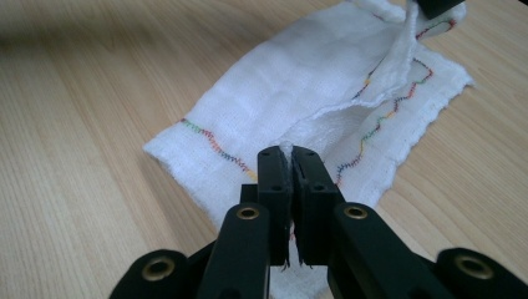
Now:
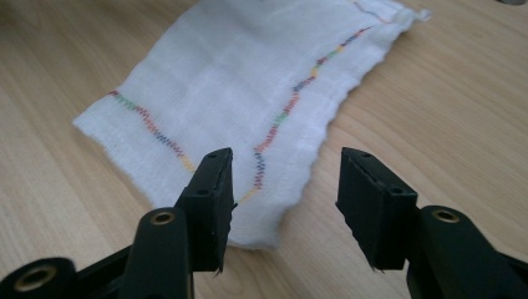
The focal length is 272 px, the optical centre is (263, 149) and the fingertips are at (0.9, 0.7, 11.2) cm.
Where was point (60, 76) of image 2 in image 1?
[130, 103]
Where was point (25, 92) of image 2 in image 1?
[97, 116]
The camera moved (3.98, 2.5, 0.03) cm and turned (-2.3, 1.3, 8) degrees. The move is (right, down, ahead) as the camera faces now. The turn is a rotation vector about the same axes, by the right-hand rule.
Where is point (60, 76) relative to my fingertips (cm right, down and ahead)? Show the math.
Same point in image 1: (130, 103)
Lens distortion: small
With the camera's turn undone = (130, 103) rotated by (2.3, -1.3, -8) degrees = (115, 111)
Disparity in x = 115 - 60 = 55 px
Pixels from centre = 115 - 263 = -148 px
Depth = (focal length * move right - pixels from centre * move ahead) / disparity = (272 * 3.98 - (-148) * 0.03) / 55 = (1082.56 - (-4.44)) / 55 = 1087 / 55 = 19.8 cm
Right of the camera ~ -15.0 cm
Down from the camera ~ -5.4 cm
Offset = (right, down, depth) - fingertips = (-15.0, -5.4, 19.8) - (0.9, 0.7, 11.2) = (-15.9, -6.1, 8.6) cm
If I closed now, would that point be between the fingertips? no
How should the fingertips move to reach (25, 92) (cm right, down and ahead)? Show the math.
Same point in image 1: (97, 116)
Lens distortion: small
With the camera's turn undone = (97, 116) rotated by (2.3, -1.3, -8) degrees = (84, 129)
Disparity in x = 84 - 25 = 59 px
Pixels from centre = 84 - 263 = -179 px
Depth = (focal length * move right - pixels from centre * move ahead) / disparity = (272 * 3.98 - (-179) * 0.03) / 59 = (1082.56 - (-5.37)) / 59 = 1087.93 / 59 = 18.4 cm
Right of the camera ~ -16.3 cm
Down from the camera ~ -3.9 cm
Offset = (right, down, depth) - fingertips = (-16.3, -3.9, 18.4) - (0.9, 0.7, 11.2) = (-17.2, -4.6, 7.2) cm
If I closed now, would that point be between the fingertips? no
